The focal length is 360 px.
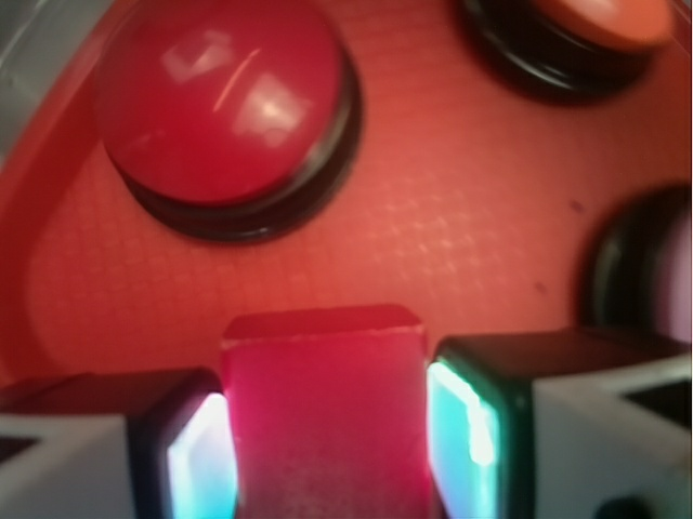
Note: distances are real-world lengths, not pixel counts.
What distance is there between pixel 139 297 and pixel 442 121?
123 millimetres

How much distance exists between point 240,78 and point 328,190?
4.2 centimetres

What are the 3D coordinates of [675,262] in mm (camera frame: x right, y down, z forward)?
(98, -1, 92)

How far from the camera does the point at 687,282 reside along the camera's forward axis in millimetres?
91

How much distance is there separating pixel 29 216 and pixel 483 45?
6.84 inches

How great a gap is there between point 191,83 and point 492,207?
101mm

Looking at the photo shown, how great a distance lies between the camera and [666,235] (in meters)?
0.096

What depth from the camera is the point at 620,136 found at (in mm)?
121

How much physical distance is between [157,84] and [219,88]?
0.017m

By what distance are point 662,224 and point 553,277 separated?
3.6cm

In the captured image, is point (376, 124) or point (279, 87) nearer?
point (279, 87)

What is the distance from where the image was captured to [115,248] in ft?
0.409

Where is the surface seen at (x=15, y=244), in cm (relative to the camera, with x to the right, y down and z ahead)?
(-11.3, -0.7, 12.0)

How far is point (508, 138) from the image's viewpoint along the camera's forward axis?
0.400 feet

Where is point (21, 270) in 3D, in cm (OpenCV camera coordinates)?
(-11.4, 0.2, 12.3)

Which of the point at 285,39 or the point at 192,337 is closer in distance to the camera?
the point at 285,39

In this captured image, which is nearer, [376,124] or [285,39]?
[285,39]

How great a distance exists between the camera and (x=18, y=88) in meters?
0.180

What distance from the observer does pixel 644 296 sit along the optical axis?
0.097m

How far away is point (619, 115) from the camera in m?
0.121

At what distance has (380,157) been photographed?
0.123 m
